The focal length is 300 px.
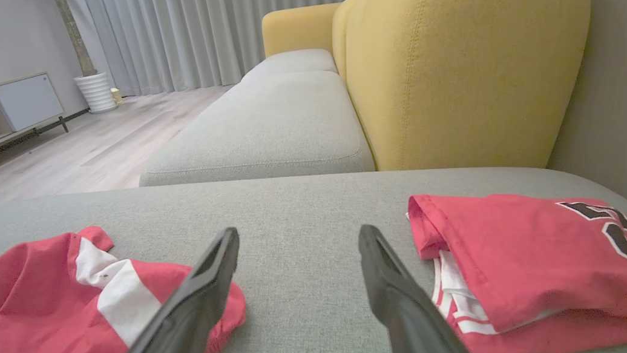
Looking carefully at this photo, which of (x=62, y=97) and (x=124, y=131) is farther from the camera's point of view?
(x=62, y=97)

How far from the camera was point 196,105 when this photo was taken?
290.1 centimetres

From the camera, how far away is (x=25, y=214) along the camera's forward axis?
459 mm

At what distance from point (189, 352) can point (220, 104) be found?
3.714ft

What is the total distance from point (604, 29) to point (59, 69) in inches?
153.15

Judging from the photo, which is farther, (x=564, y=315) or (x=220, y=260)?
(x=564, y=315)

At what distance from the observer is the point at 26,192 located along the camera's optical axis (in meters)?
1.449

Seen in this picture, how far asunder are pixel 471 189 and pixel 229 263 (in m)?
0.403

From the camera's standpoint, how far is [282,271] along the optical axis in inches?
11.15

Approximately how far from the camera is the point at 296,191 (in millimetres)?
440

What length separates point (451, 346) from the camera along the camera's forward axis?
62 mm

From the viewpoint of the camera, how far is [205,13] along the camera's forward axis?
3.493 metres

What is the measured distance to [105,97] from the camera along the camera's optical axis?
10.249 feet

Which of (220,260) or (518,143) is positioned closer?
(220,260)

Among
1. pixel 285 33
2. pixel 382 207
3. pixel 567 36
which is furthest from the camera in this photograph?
pixel 285 33

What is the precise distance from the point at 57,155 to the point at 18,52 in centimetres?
130.4

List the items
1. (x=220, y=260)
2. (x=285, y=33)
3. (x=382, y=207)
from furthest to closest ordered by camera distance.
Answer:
(x=285, y=33)
(x=382, y=207)
(x=220, y=260)

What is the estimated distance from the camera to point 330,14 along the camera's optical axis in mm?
2643

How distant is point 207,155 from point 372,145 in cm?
40.1

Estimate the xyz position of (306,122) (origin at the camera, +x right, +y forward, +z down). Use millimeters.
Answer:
(-20, 793, -138)

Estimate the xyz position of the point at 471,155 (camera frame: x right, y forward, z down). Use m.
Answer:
(0.294, 0.582, -0.037)

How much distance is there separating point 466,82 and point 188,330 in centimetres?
57.4

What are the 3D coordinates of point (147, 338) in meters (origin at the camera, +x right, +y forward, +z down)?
(-0.037, 0.059, 0.036)
